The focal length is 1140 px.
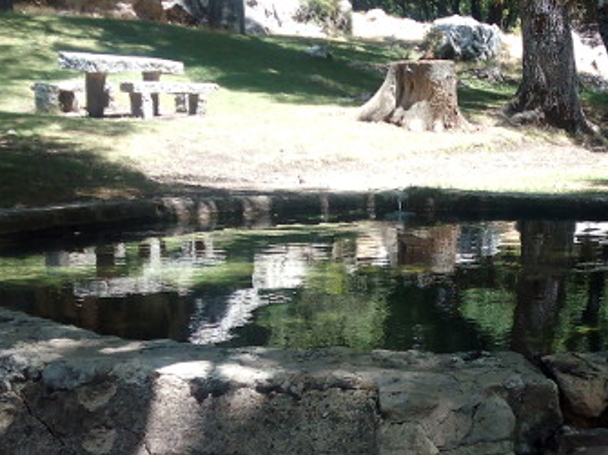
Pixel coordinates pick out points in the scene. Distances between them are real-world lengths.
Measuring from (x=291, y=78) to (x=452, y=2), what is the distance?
73.3 ft

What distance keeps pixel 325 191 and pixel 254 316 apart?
367cm

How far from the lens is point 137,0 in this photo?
25804mm

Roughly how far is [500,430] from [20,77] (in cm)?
1398

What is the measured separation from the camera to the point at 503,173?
465 inches

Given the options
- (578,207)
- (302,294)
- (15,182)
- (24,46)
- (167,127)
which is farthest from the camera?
(24,46)

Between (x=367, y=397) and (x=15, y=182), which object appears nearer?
(x=367, y=397)

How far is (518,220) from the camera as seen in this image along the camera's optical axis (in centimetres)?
817

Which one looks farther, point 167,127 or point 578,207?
point 167,127

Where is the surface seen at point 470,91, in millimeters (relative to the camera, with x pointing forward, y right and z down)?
(19929, 2904, -2364)

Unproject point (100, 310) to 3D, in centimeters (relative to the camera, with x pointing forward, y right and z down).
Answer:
(555, -95, 40)

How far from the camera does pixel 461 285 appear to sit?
5.96 m

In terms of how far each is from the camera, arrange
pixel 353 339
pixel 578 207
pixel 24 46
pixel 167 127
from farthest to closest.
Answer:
pixel 24 46, pixel 167 127, pixel 578 207, pixel 353 339

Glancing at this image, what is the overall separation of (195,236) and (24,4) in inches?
706

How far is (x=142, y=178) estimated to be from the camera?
1074 centimetres

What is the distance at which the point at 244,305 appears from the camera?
5622 mm

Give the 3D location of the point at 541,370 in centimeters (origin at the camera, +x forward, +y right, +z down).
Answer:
(361, 76, 46)

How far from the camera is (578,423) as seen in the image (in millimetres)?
3498

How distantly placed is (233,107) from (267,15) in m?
15.3

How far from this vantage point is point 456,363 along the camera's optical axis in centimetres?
368

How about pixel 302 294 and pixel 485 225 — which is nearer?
pixel 302 294

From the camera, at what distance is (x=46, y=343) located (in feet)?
13.4

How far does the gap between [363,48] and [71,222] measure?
62.3ft
